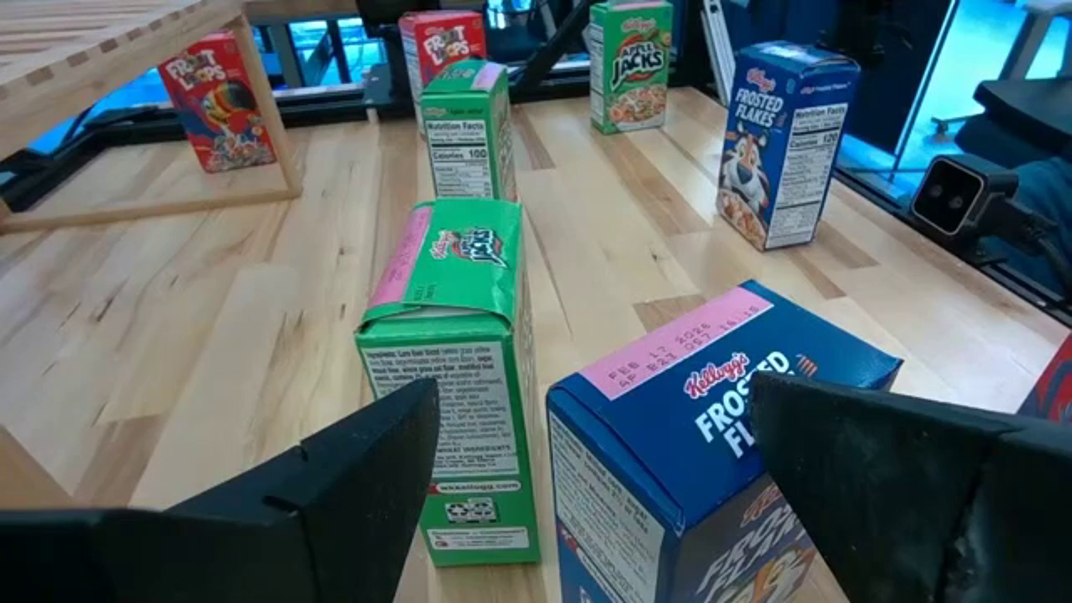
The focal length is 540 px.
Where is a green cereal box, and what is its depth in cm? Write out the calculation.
Position in the image: (630, 25)
Edges: (592, 67), (667, 67)
Span in pixels = 667 - 592 = 75 px
Physical span ~ 8.1 cm
Distance from the camera = focal length * physical span / span in pixels = 540 * 8.1 / 75 = 58.3 cm
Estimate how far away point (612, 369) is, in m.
0.124
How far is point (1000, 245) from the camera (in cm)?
37.3
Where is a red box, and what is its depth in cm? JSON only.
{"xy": [203, 74], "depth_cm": 50.7}
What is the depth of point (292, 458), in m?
0.072
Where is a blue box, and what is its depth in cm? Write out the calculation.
Position in the image: (794, 81)
Edges: (750, 242), (803, 46)
Span in pixels = sqrt((803 - 750)**2 + (242 - 46)**2) = 203 px
Physical span ~ 13.1 cm
Distance from the camera = focal length * physical span / span in pixels = 540 * 13.1 / 203 = 34.8 cm
